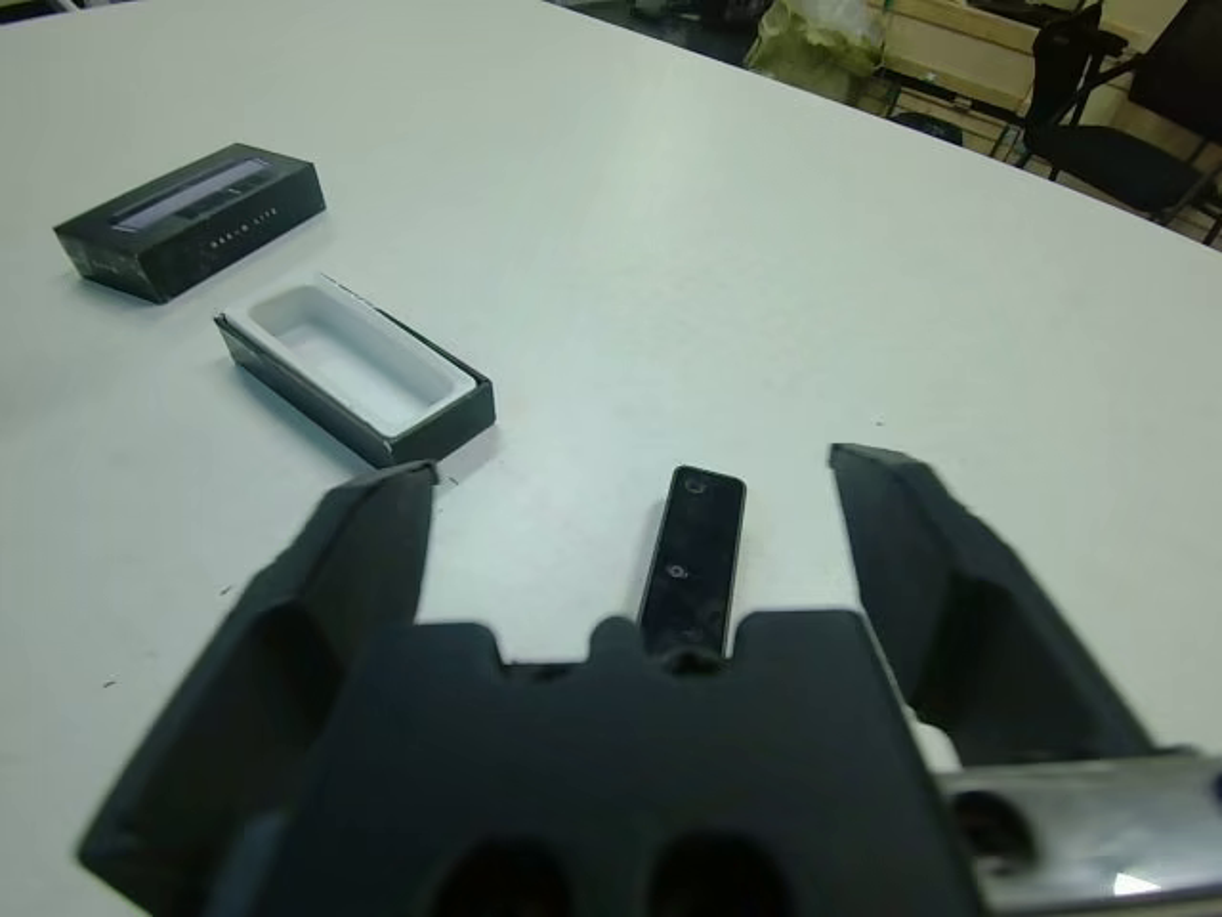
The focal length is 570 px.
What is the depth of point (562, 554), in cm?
19.9
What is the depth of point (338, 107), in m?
0.416
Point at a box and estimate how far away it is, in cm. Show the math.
Pixel: (176, 230)
Opposite edges: (86, 276), (309, 164)
Span in the image = √((309 - 86)² + (276 - 164)²) = 250 px
Actual span ≈ 11.9 cm
Distance = focal length · actual span / span in the image = 570 · 11.9 / 250 = 27.1 cm
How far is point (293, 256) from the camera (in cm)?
29.3
